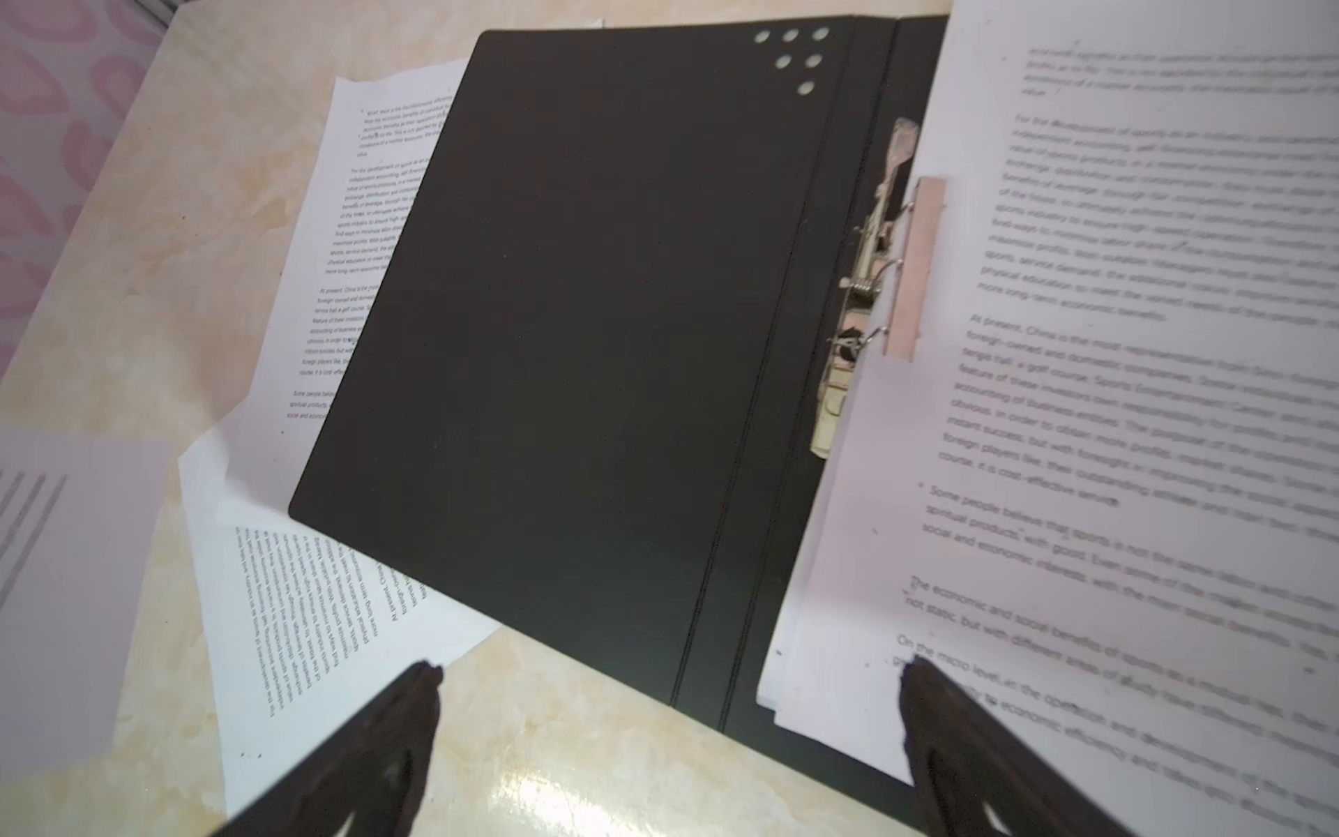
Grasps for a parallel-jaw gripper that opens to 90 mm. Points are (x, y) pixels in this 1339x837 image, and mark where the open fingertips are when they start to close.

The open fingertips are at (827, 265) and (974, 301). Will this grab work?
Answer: Yes

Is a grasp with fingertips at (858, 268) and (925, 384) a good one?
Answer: Yes

